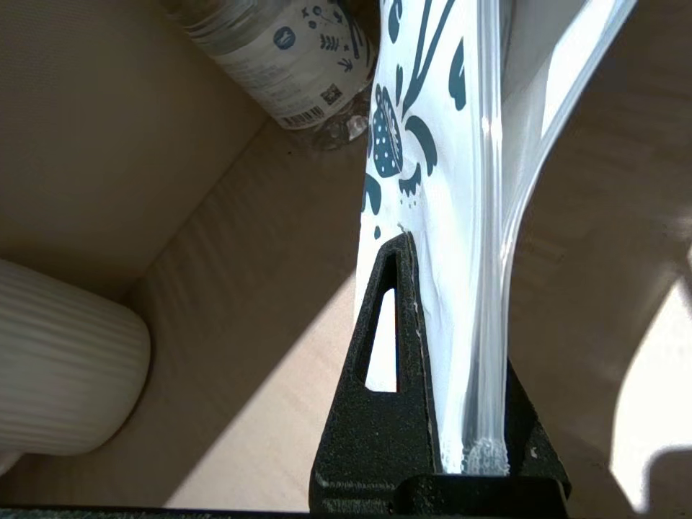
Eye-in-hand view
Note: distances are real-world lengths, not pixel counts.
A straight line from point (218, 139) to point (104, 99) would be 6.9 cm long.
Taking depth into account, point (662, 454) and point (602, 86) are 14.9 cm apart.
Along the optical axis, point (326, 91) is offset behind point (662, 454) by 10.7 cm.
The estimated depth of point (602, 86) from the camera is 19.7 cm.
